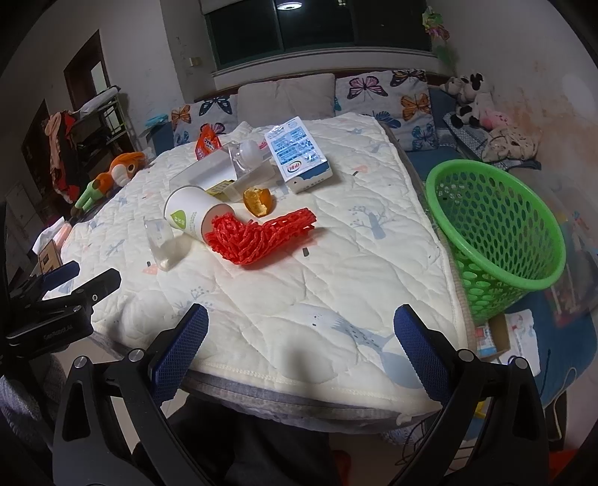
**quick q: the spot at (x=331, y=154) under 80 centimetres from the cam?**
yes

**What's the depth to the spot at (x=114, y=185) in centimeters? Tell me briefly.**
The spot at (x=114, y=185) sits about 57.3 centimetres away.

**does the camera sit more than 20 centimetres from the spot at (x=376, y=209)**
yes

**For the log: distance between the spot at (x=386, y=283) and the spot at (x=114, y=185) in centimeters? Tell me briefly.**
My estimate is 83.5 centimetres.

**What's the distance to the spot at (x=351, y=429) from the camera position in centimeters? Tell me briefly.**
It's roughly 15.5 centimetres from the lens.

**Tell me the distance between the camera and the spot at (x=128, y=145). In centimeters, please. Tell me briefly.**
That's 163.5 centimetres.

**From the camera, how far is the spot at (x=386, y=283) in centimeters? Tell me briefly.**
Approximately 20.0 centimetres.

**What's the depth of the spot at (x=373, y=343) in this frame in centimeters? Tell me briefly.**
Depth: 16.4 centimetres.

